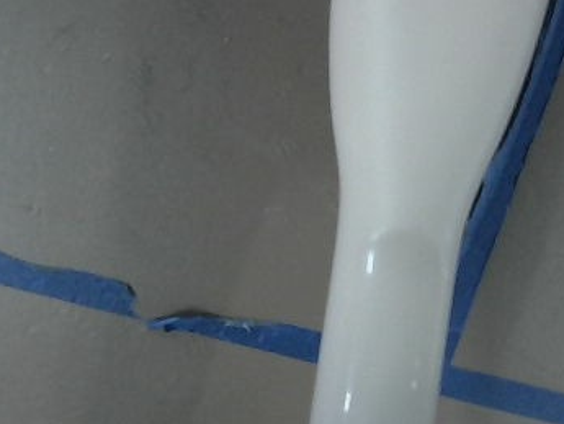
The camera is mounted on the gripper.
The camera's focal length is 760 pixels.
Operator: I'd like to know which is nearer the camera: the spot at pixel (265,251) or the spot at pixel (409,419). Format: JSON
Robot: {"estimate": "spot at pixel (409,419)"}
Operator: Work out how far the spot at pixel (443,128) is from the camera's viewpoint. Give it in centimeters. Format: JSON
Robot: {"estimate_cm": 13.2}
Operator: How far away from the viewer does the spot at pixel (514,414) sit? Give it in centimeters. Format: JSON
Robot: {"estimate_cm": 21.2}
